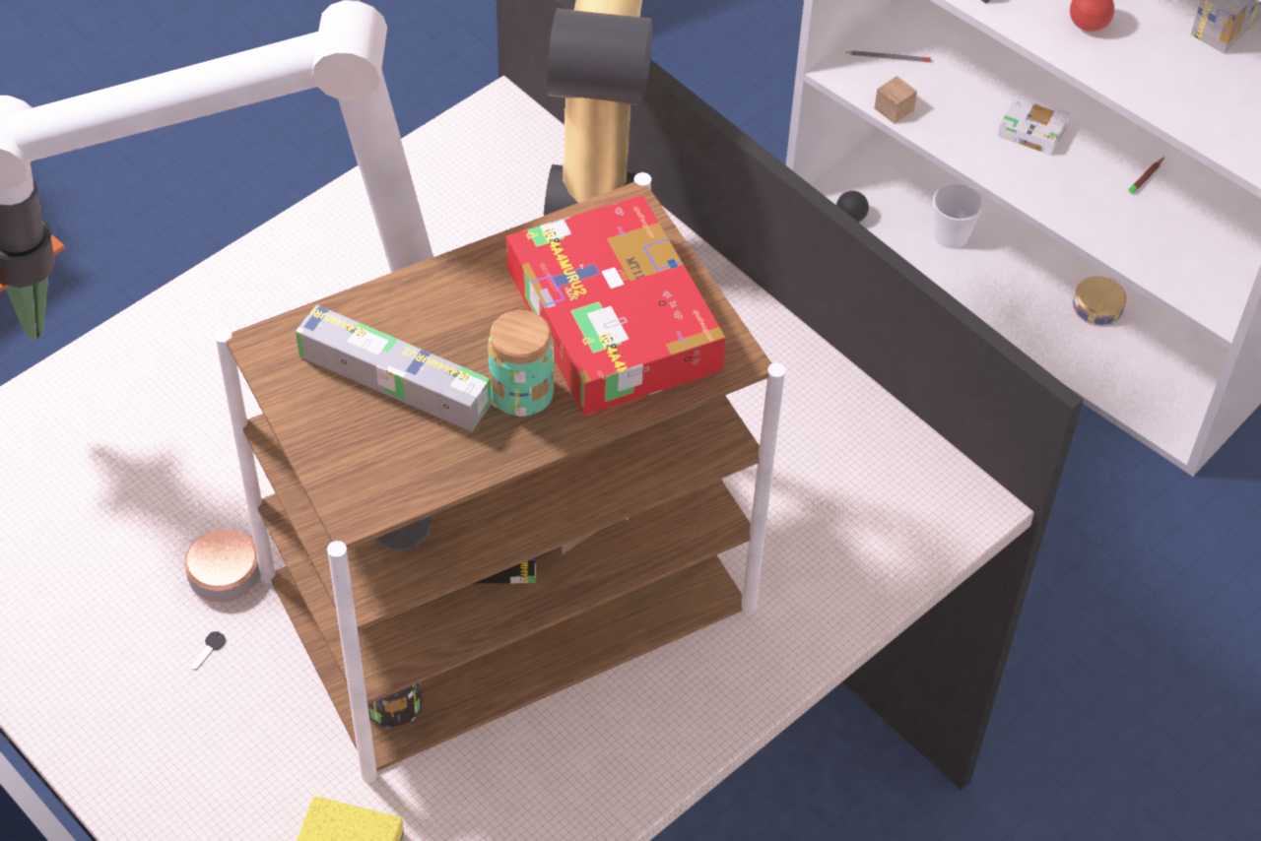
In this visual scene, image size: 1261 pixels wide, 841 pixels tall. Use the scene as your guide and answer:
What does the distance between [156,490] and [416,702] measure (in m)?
0.455

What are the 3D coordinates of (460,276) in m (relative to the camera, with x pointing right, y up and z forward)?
(-0.176, 0.150, 2.415)

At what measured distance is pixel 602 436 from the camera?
2296 mm

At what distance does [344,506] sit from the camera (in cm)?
223.9

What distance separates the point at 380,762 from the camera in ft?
8.442

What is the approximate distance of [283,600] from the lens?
2696 mm

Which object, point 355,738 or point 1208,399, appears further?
point 1208,399

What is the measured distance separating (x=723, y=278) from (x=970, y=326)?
0.428 metres

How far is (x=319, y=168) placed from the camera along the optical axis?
4.057 meters

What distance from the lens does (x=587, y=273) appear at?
2351mm

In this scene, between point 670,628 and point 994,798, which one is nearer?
point 670,628

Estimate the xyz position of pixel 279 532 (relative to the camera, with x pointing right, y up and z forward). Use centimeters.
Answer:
(-38.9, -12.4, 257.5)

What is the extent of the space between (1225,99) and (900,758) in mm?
1055

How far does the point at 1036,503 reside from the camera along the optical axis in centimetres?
278.9

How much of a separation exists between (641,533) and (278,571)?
448 millimetres

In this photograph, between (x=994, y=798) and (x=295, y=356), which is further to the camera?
(x=994, y=798)

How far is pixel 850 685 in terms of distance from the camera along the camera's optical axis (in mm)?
3448

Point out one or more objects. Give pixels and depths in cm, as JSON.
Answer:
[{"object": "jar", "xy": [521, 362], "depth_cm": 223.7}, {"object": "box", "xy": [394, 367], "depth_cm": 228.8}]
